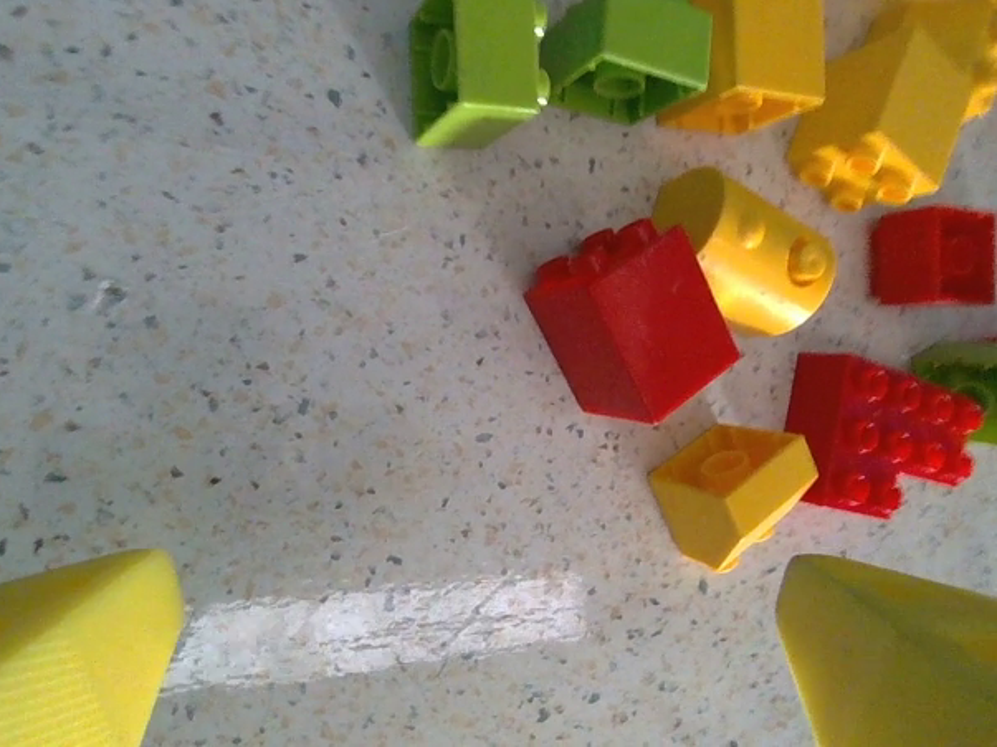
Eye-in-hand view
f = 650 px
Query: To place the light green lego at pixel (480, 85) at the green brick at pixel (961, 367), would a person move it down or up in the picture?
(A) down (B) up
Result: (A)
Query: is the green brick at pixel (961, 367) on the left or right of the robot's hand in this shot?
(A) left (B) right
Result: (B)
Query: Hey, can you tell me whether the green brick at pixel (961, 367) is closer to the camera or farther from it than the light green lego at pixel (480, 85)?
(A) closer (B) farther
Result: (B)
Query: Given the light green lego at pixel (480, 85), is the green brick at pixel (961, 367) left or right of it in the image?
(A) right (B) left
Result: (A)
